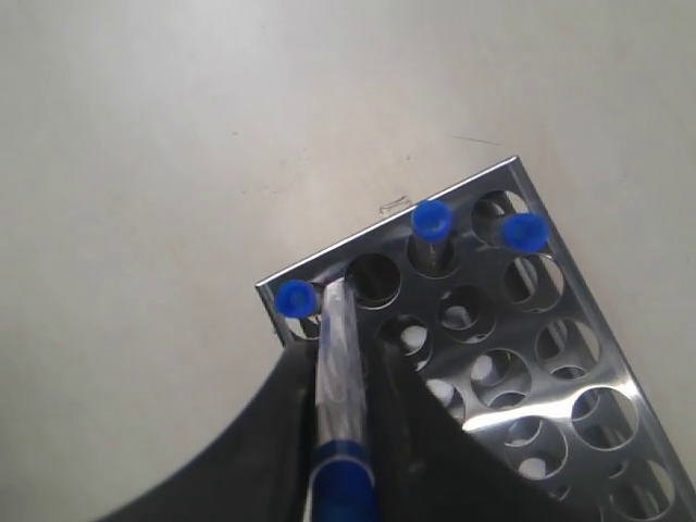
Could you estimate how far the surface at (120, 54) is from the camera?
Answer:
307 mm
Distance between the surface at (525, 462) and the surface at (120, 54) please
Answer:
289 mm
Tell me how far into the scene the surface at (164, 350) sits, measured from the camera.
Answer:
291 mm
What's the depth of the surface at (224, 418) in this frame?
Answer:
286 mm
